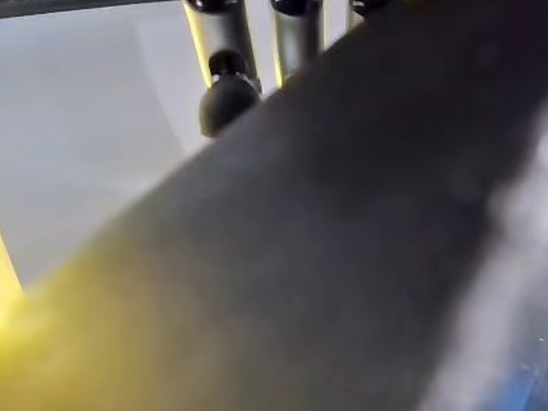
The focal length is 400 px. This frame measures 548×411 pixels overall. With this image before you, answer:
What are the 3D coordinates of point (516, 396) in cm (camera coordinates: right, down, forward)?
(5.4, 4.2, 8.0)

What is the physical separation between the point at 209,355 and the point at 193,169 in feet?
0.084

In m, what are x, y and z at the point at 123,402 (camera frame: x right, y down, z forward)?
(-0.016, 0.021, 0.044)

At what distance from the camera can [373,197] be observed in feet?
0.162

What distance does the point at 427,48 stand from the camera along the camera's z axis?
0.052 meters

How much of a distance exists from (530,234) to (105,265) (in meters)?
0.056

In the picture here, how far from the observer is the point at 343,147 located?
2.04 inches

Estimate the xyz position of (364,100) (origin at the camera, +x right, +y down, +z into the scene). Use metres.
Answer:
(0.012, -0.014, 0.053)

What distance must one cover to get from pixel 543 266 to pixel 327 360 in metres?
0.039

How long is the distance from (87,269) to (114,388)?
16mm

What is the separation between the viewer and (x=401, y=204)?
49mm

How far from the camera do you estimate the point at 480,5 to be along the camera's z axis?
0.050m

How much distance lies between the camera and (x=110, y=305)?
0.164 ft

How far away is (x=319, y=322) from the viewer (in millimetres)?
45

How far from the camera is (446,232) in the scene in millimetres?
47

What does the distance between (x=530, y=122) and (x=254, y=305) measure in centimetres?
4.1

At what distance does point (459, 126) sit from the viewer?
0.049 metres
